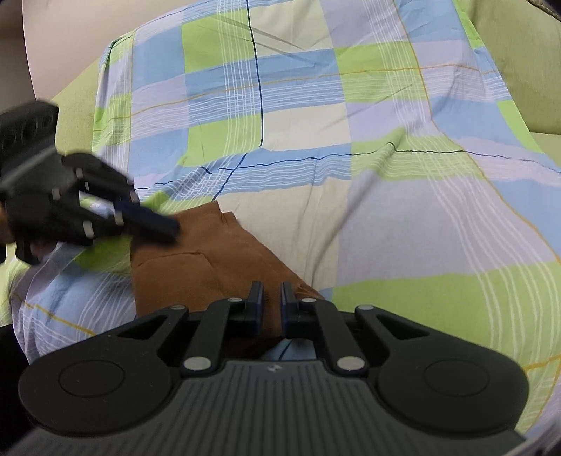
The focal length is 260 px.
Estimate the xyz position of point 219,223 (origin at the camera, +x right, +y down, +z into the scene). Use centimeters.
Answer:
(-4.7, -0.1, 22.0)

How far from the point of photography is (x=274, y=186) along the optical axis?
0.300 metres

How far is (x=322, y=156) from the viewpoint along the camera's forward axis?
34.0 centimetres

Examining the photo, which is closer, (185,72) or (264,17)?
(264,17)

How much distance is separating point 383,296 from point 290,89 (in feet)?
1.535

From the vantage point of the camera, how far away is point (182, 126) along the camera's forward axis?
531 millimetres

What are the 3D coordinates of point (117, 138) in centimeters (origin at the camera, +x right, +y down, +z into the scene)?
(-39.2, -21.3, 54.2)

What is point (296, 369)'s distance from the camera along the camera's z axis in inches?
2.17

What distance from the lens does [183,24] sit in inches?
18.52

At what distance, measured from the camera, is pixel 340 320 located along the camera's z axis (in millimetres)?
82

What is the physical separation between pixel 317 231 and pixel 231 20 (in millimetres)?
544

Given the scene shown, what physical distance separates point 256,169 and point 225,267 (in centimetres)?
21.8

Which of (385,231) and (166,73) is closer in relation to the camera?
(385,231)

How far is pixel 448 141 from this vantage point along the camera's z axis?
299 mm

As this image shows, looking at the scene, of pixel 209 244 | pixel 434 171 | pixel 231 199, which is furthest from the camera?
pixel 231 199

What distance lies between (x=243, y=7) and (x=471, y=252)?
0.632m

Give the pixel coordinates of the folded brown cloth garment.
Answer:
(210, 260)

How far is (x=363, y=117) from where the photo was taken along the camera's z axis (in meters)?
0.428
